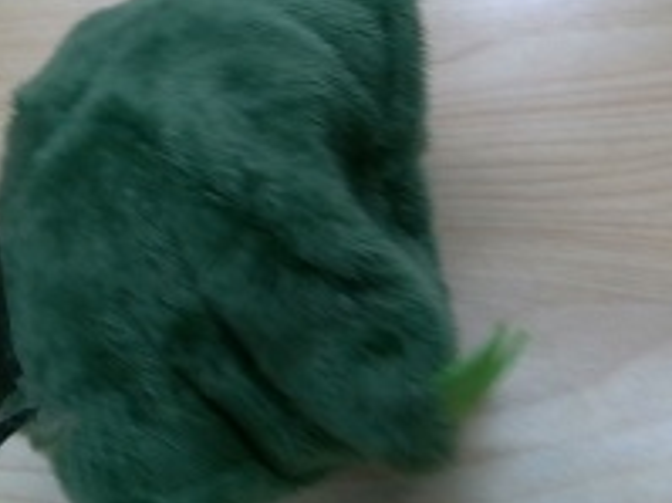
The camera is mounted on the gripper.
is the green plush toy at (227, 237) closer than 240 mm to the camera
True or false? True.
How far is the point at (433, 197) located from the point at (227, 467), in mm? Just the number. 106
